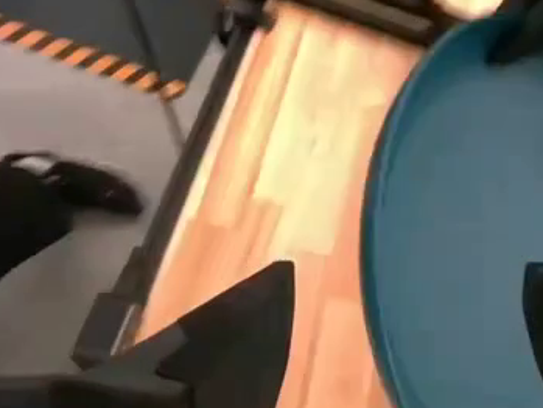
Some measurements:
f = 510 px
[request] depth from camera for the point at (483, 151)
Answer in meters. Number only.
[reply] 0.212
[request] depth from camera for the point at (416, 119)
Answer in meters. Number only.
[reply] 0.191
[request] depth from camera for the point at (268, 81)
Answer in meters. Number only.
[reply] 0.536
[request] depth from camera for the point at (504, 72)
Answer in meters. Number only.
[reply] 0.215
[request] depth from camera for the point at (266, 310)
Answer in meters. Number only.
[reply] 0.084
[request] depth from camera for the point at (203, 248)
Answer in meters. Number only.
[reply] 0.444
